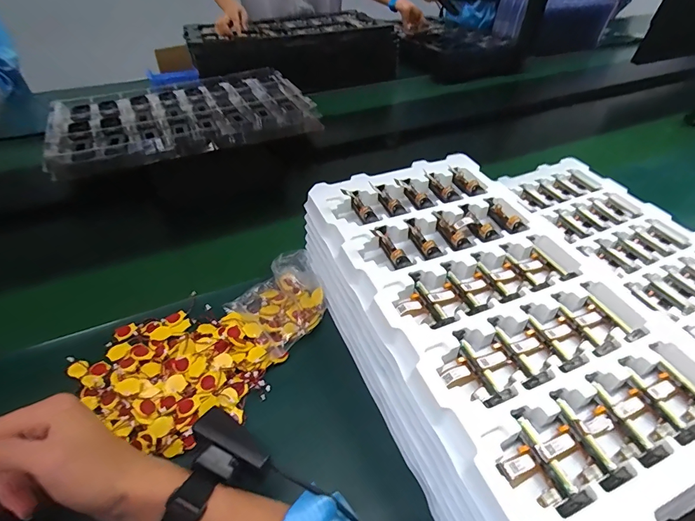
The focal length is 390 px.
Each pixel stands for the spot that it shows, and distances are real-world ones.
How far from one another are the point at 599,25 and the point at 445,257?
1.51 meters

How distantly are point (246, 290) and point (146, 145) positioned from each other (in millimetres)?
419

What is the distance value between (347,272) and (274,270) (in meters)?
0.15

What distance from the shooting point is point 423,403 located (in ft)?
1.04

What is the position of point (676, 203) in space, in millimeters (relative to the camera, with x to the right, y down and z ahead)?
(807, -140, 963)

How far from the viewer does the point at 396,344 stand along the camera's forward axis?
13.71 inches

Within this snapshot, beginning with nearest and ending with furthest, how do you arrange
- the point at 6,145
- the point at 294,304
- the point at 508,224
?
the point at 508,224 → the point at 294,304 → the point at 6,145

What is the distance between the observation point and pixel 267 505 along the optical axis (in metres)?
0.32

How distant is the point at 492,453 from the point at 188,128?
740 millimetres

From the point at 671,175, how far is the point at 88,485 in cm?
122.6

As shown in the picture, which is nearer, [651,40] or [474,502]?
[474,502]

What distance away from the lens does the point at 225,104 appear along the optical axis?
857 millimetres

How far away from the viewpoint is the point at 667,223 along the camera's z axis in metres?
0.60

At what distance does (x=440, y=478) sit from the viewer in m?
0.32

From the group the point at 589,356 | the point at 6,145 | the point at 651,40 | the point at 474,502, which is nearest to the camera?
the point at 474,502

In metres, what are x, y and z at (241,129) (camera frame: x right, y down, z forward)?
(-0.214, -0.264, 0.789)

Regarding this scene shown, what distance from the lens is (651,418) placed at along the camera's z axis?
312 millimetres

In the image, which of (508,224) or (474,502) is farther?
(508,224)

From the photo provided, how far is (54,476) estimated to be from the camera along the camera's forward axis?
10.16 inches

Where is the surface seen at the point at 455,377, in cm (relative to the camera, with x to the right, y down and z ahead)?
(8.9, 9.6, 32.3)

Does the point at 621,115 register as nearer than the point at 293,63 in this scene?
No

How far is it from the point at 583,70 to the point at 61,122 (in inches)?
61.34

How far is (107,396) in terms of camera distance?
16.02 inches
